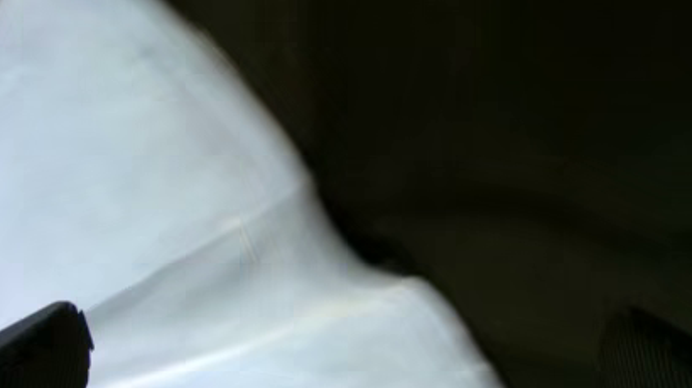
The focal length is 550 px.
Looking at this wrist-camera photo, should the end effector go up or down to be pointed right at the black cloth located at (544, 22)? Up
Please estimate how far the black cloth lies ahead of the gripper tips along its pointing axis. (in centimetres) 8.5 centimetres
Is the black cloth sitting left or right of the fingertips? Right
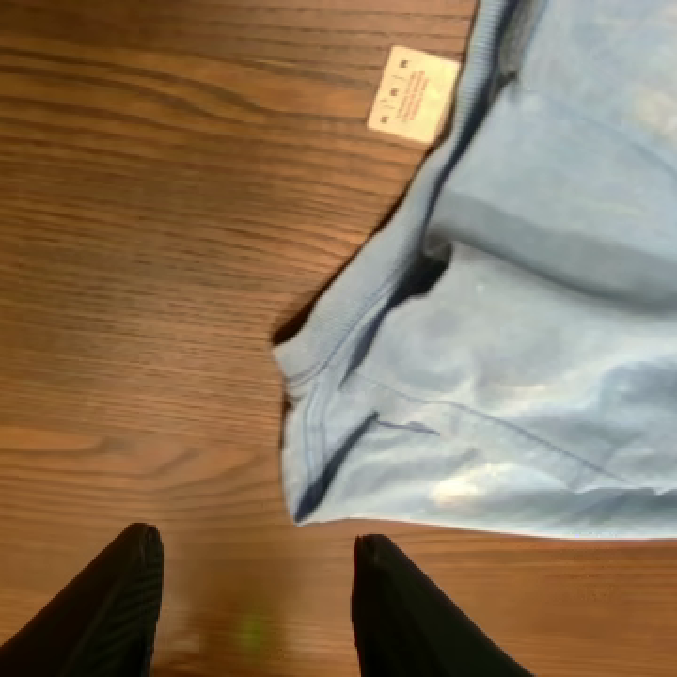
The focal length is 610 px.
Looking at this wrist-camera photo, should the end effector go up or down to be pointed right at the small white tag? Up
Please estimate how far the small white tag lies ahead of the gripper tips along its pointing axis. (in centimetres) 14.1 centimetres
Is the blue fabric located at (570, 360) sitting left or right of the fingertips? Right
